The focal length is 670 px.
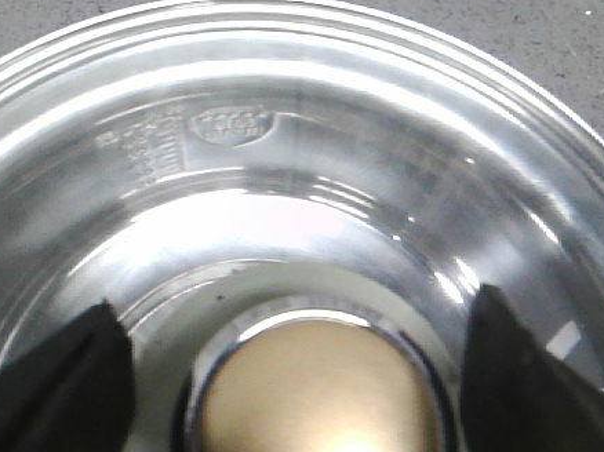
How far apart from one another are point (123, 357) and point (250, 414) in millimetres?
21

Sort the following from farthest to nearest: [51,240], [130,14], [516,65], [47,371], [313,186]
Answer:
[516,65] → [313,186] → [51,240] → [130,14] → [47,371]

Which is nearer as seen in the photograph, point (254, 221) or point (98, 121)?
point (98, 121)

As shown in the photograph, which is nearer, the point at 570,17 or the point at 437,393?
the point at 437,393

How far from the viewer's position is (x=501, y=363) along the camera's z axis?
0.104 m

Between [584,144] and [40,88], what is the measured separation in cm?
15.1

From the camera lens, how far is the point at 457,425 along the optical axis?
0.371 feet

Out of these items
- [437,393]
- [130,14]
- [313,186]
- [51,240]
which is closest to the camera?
[437,393]

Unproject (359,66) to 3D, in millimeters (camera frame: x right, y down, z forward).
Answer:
(17, -47, 197)

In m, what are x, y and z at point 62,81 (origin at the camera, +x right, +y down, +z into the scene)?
(-0.065, -0.039, 0.185)

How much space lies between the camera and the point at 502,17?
370 millimetres

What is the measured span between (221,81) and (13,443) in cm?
13.8

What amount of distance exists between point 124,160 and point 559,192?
13.0 centimetres

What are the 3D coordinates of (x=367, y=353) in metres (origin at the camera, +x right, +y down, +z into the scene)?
(0.011, 0.021, 0.109)

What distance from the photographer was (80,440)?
95mm

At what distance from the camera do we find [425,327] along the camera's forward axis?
0.123 m

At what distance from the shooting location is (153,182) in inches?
8.88

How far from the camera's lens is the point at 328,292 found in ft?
0.394

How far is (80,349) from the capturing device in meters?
0.097

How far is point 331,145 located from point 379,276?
2.14 inches

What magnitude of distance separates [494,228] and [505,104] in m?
0.039

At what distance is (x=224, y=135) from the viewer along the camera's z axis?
217 mm
